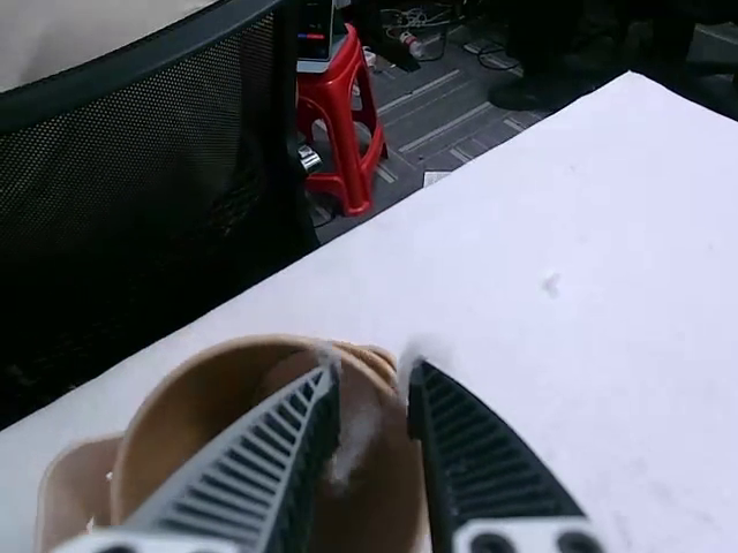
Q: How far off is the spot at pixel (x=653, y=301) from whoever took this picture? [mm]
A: 365 mm
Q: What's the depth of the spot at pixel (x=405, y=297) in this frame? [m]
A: 0.380 m
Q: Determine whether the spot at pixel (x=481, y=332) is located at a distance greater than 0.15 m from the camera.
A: yes
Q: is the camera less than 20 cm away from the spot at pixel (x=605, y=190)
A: no
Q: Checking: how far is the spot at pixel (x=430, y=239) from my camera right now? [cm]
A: 40.5 cm
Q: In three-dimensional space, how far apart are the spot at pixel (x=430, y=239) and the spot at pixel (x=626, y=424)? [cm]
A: 18.0 cm
